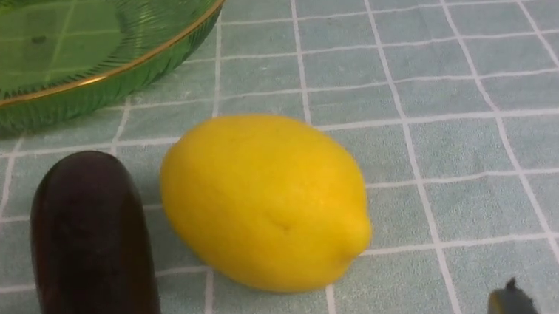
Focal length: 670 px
Input: Suppose the left side of the image were blacked out. Would the eggplant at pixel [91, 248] be hidden?
Output: yes
Input: Which direction, right or left in the image, do you nudge the eggplant to move it farther from the lemon?
Output: left
Input: In pixel coordinates where y counts downward from the top row, which of the lemon or the eggplant has the larger y value?
Output: the eggplant
Input: In pixel coordinates with the origin at the top-left and y increasing downward, which has the larger y value: the eggplant or the lemon?
Output: the eggplant
